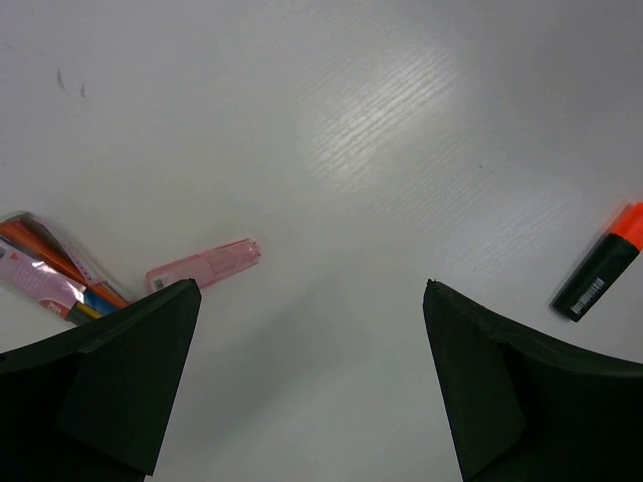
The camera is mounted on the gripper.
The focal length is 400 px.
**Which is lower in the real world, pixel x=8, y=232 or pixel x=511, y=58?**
pixel x=511, y=58

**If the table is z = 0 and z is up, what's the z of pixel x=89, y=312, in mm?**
roughly 38 mm

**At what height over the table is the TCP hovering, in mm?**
roughly 150 mm

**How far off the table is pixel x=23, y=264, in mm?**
roughly 44 mm

